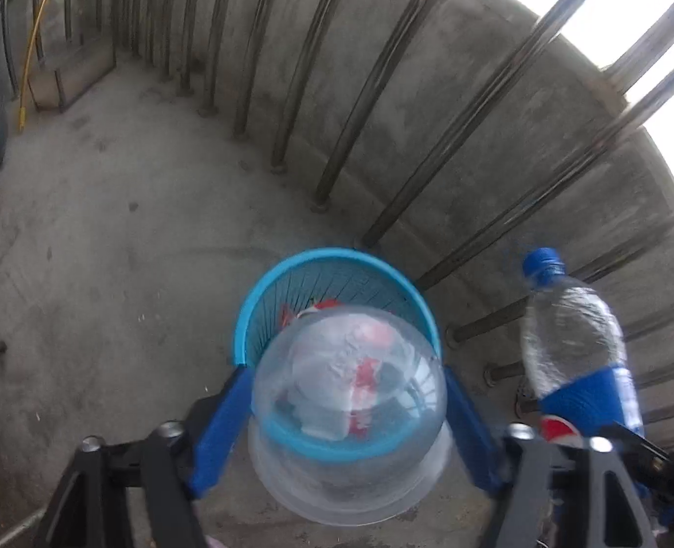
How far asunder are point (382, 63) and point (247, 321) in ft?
1.270

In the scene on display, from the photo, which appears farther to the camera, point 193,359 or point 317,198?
point 317,198

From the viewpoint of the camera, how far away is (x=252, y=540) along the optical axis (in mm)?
338

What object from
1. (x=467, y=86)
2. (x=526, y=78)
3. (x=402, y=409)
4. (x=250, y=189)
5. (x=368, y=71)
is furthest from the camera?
(x=250, y=189)

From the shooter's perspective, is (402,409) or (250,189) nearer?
(402,409)

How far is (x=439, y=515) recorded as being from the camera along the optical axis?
1.450 feet

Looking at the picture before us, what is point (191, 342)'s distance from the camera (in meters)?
0.460

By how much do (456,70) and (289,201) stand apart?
0.434m

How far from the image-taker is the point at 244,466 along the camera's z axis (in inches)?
15.70

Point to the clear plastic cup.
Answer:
(348, 421)

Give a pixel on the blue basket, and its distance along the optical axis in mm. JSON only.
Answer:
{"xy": [262, 294], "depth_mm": 325}

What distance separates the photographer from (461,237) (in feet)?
2.026

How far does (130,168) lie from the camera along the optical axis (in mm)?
552

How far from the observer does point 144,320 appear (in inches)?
17.49

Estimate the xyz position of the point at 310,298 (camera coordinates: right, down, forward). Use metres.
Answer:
(-0.039, 0.035, 0.432)

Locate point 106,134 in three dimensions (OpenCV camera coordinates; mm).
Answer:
(-617, -391, 568)

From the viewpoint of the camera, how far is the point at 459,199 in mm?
566

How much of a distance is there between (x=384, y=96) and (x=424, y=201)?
243mm

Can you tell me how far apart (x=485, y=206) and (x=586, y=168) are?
278 mm
